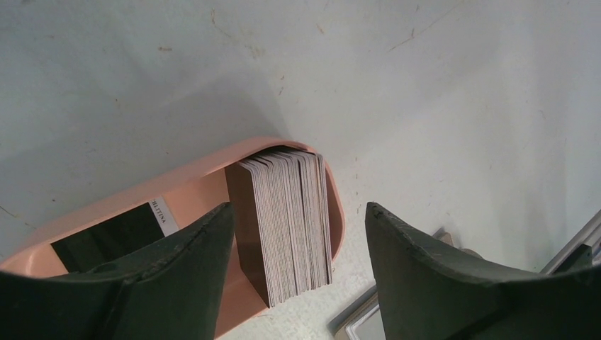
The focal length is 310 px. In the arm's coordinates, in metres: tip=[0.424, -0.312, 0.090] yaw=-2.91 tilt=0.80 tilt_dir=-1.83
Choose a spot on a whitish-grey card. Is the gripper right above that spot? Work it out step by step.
Whitish-grey card: at (287, 219)
Where the gripper would land: (284, 197)
Offset right in the picture ≈ 0.003 m
Offset up in the picture ≈ -0.014 m
Picture right, in the arm's axes = (cos(yaw), sin(yaw)) = (cos(-2.91), sin(-2.91)) = (-0.973, -0.230)
Picture up, in the arm's axes = (-sin(yaw), cos(yaw)) = (0.230, -0.973)
Move = offset right * picture right + offset up * picture up = 0.003 * (-0.973, -0.230) + (-0.014) * (0.230, -0.973) = (-0.006, 0.013) m
Goal = tip + move = (0.424, -0.312) + (-0.006, 0.013) = (0.418, -0.299) m
Distance to move = sqrt((-0.006)^2 + 0.013^2) = 0.014 m
Lined up (within 0.02 m)? 0.014 < 0.02, so yes
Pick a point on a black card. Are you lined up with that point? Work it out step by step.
Black card: at (106, 237)
Where the gripper would land: (284, 197)
Offset right in the picture ≈ -0.092 m
Offset up in the picture ≈ -0.028 m
Picture right, in the arm's axes = (cos(yaw), sin(yaw)) = (cos(-2.91), sin(-2.91)) = (-0.973, -0.230)
Picture up, in the arm's axes = (-sin(yaw), cos(yaw)) = (0.230, -0.973)
Move = offset right * picture right + offset up * picture up = -0.092 * (-0.973, -0.230) + (-0.028) * (0.230, -0.973) = (0.083, 0.048) m
Goal = tip + move = (0.424, -0.312) + (0.083, 0.048) = (0.507, -0.264) m
Distance to move = sqrt(0.083^2 + 0.048^2) = 0.096 m
Lined up (within 0.02 m)? 0.096 >= 0.02, so no
